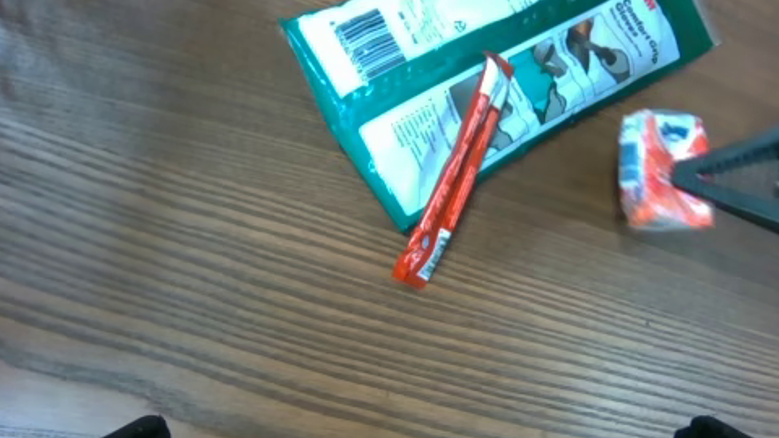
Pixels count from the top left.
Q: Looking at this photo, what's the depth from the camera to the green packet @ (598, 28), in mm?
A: 359mm
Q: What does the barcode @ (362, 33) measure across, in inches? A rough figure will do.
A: 1in
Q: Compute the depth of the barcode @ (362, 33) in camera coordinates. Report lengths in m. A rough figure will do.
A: 0.31m
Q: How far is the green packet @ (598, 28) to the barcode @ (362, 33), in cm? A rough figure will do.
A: 16cm
